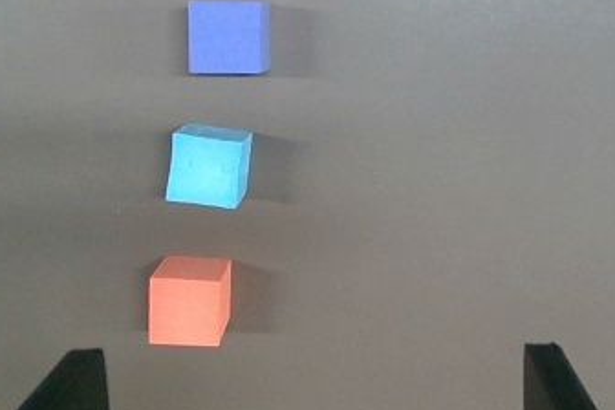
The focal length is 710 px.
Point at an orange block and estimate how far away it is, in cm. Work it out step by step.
Pixel: (189, 290)
Opposite edges: (187, 345), (191, 257)
Size in pixels = √((191 − 187)² + (345 − 257)²) = 88 px
True size ≈ 7.8 cm
Distance = focal length × true size / size in pixels = 710 × 7.8 / 88 = 62.9 cm
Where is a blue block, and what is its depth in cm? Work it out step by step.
Pixel: (209, 154)
Opposite edges: (171, 161), (247, 170)
Size in pixels = √((247 − 171)² + (170 − 161)²) = 77 px
True size ≈ 6.5 cm
Distance = focal length × true size / size in pixels = 710 × 6.5 / 77 = 59.9 cm
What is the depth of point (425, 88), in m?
0.652
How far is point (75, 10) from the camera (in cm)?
64.3
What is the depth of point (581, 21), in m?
0.644
